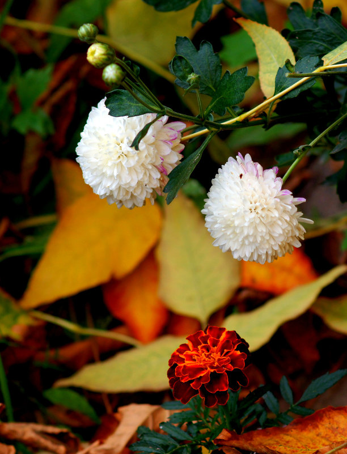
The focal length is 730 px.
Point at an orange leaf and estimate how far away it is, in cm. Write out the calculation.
Pixel: (91, 248)
Opposite edges: (21, 301), (157, 205)
Span in pixels = √((157 - 21)² + (301 - 205)²) = 166 px
True span ≈ 10.6 cm
Depth = focal length · true span / span in pixels = 730 · 10.6 / 166 = 46.6 cm
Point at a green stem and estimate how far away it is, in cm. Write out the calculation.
Pixel: (84, 330)
Opposite edges: (28, 313), (140, 344)
Span in pixels = √((140 - 28)² + (344 - 313)²) = 116 px
True span ≈ 7.3 cm
Depth = focal length · true span / span in pixels = 730 · 7.3 / 116 = 45.9 cm
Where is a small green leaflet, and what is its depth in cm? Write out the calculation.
Pixel: (230, 90)
Opposite edges: (208, 113), (246, 68)
Span in pixels = √((246 - 208)² + (113 - 68)²) = 59 px
True span ≈ 2.5 cm
Depth = focal length · true span / span in pixels = 730 · 2.5 / 59 = 30.9 cm
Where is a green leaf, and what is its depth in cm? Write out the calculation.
Pixel: (128, 369)
Opposite edges: (55, 384), (184, 341)
Span in pixels = √((184 - 55)² + (384 - 341)²) = 136 px
True span ≈ 7.9 cm
Depth = focal length · true span / span in pixels = 730 · 7.9 / 136 = 42.4 cm
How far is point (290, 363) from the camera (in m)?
0.44
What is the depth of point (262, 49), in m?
0.34
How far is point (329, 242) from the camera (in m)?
0.49
